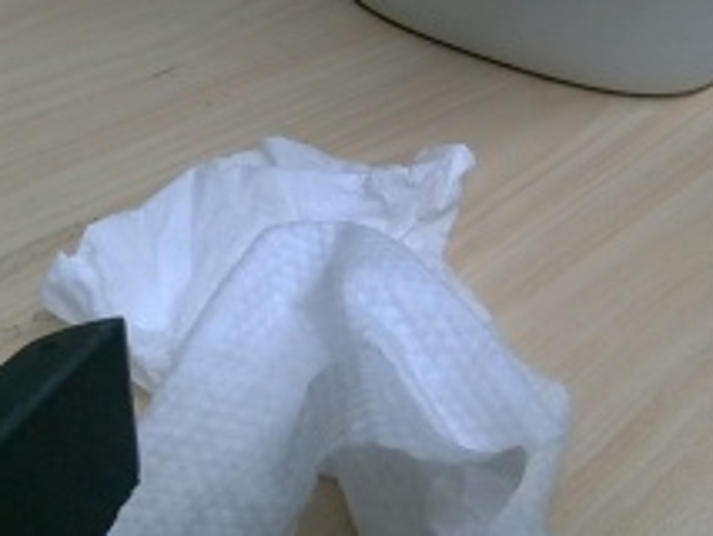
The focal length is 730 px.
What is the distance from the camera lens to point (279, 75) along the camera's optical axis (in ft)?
0.897

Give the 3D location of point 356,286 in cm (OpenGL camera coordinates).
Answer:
(0.0, -0.4, -14.6)

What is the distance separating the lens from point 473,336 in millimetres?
146

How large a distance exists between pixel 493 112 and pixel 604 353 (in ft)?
0.348

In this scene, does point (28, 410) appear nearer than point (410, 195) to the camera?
Yes

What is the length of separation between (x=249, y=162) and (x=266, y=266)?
0.171 ft

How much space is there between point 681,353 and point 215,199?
0.133 meters

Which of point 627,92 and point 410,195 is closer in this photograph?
point 410,195

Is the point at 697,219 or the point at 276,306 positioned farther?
the point at 697,219

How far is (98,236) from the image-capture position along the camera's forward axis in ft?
0.578

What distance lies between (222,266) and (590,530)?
4.34 inches

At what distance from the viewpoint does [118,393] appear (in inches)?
3.58

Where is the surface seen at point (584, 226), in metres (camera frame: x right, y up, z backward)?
(0.071, 0.013, -0.226)

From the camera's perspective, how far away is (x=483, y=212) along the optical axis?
0.748 feet

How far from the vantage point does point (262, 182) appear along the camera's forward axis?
0.666ft

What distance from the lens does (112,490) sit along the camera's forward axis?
0.288 feet

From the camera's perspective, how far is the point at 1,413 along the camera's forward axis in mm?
69
